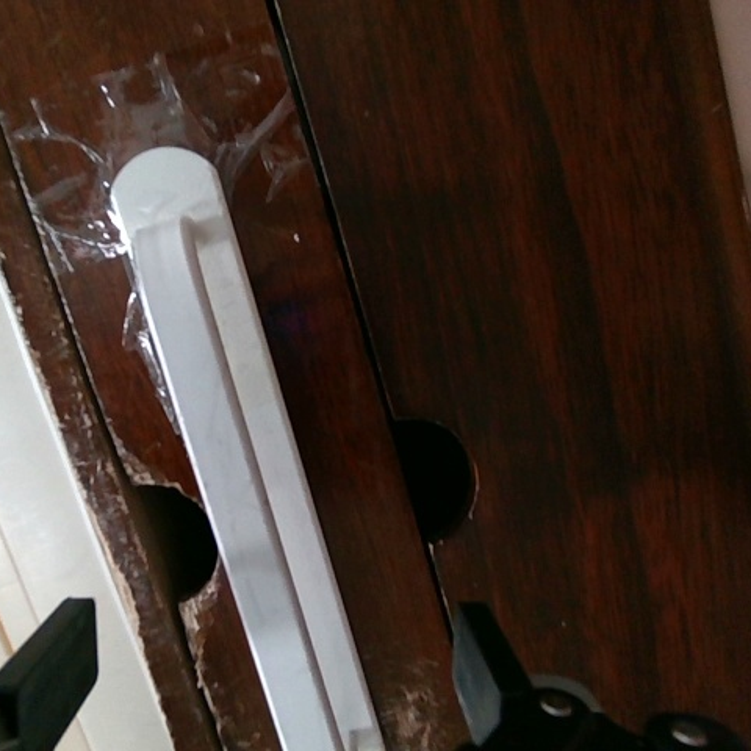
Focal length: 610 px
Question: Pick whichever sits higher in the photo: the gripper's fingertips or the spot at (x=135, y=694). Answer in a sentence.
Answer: The gripper's fingertips are higher in the photo.

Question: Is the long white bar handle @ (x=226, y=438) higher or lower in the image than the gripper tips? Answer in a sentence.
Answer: The long white bar handle @ (x=226, y=438) is higher in the image.

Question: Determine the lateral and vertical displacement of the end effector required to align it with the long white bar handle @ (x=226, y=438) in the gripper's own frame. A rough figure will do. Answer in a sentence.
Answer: The move is 0.01m to the left and 0.04m up.

